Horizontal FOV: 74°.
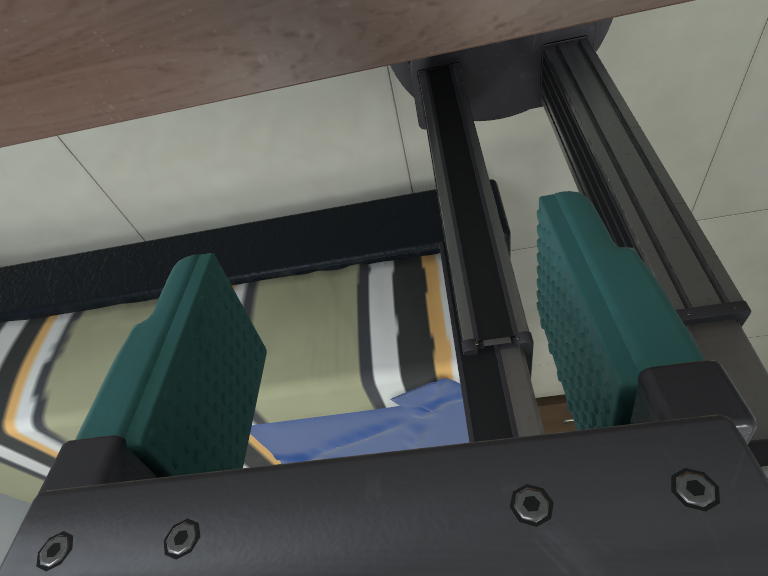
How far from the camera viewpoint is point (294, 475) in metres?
0.07

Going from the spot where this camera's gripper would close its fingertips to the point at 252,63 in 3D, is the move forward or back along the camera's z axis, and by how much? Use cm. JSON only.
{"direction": "forward", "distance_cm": 32.0}

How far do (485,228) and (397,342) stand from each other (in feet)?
1.86

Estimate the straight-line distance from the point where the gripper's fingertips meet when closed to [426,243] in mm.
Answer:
1253

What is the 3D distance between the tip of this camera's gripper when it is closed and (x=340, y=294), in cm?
122.1

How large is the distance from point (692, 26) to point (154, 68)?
1.28 m

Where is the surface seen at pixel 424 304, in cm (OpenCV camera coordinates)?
(10.1, 4.1, 127.6)

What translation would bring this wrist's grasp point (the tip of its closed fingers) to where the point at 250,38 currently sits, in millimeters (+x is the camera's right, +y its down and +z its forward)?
(-114, -211, 302)

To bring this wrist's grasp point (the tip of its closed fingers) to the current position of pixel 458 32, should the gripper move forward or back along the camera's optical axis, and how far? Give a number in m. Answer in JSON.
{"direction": "forward", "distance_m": 0.307}

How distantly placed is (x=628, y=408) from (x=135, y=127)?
152.4 cm

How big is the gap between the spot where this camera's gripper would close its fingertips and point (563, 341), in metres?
0.05

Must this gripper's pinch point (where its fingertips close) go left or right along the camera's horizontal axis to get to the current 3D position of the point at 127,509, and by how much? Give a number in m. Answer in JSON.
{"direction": "left", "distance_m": 0.035}

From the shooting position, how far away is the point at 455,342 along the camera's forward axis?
0.63 m

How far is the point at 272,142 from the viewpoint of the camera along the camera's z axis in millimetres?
1414

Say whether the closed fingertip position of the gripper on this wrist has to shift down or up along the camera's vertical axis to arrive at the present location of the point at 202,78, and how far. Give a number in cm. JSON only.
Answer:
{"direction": "up", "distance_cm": 18.8}

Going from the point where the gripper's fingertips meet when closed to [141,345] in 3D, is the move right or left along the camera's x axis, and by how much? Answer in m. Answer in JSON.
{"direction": "left", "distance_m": 0.049}

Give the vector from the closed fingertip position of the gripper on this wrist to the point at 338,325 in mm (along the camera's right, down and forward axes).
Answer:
(-115, 96, 1153)

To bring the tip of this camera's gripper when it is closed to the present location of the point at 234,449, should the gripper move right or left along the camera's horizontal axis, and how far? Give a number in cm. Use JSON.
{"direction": "left", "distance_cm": 3.5}

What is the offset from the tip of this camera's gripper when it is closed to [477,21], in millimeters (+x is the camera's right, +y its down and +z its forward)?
(79, -224, 300)

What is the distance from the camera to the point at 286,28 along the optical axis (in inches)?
16.87
